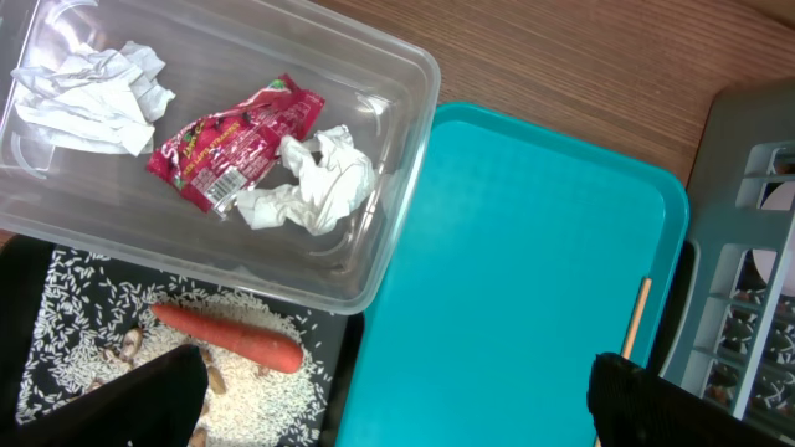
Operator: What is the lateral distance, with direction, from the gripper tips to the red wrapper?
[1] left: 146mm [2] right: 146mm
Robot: 1
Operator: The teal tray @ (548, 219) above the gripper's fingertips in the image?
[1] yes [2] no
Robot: 1
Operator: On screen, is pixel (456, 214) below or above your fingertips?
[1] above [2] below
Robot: 1
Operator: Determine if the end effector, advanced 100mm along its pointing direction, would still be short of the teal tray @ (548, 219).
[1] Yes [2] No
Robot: 1
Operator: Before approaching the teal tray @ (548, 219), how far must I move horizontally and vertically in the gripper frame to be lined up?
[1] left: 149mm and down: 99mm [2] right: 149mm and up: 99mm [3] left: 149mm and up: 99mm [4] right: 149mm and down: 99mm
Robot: 4
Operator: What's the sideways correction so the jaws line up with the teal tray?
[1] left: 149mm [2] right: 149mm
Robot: 2
